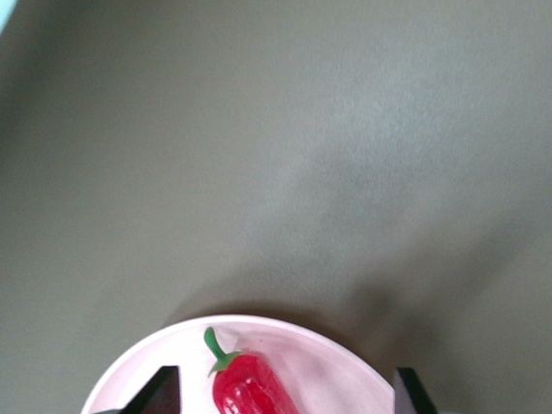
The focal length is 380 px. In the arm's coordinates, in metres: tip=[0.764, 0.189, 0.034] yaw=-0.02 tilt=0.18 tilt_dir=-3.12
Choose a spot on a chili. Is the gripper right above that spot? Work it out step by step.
Chili: pixel (260, 410)
Where the gripper would land: (302, 350)
Offset right in the picture ≈ -0.018 m
Offset up in the picture ≈ -0.025 m
Picture right, in the arm's axes = (cos(yaw), sin(yaw)) = (cos(-0.02), sin(-0.02)) = (1.000, -0.020)
Picture up, in the arm's axes = (-sin(yaw), cos(yaw)) = (0.020, 1.000)
Move = offset right × picture right + offset up × picture up = -0.018 × (1.000, -0.020) + (-0.025) × (0.020, 1.000) = (-0.018, -0.025) m
Goal = tip + move = (0.764, 0.189) + (-0.018, -0.025) = (0.746, 0.164) m
Distance to move = √((-0.018)² + (-0.025)²) = 0.031 m
Lined up (within 0.02 m)? 0.031 ≥ 0.02, so no
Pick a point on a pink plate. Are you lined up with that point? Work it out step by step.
Pink plate: pixel (350, 371)
Where the gripper would land: (302, 350)
Offset right in the picture ≈ 0.024 m
Offset up in the picture ≈ -0.010 m
Picture right, in the arm's axes = (cos(yaw), sin(yaw)) = (cos(-0.02), sin(-0.02)) = (1.000, -0.020)
Picture up, in the arm's axes = (-sin(yaw), cos(yaw)) = (0.020, 1.000)
Move = offset right × picture right + offset up × picture up = 0.024 × (1.000, -0.020) + (-0.010) × (0.020, 1.000) = (0.024, -0.010) m
Goal = tip + move = (0.764, 0.189) + (0.024, -0.010) = (0.788, 0.179) m
Distance to move = √(0.024² + (-0.010)²) = 0.026 m
Lined up (within 0.02 m)? 0.026 ≥ 0.02, so no
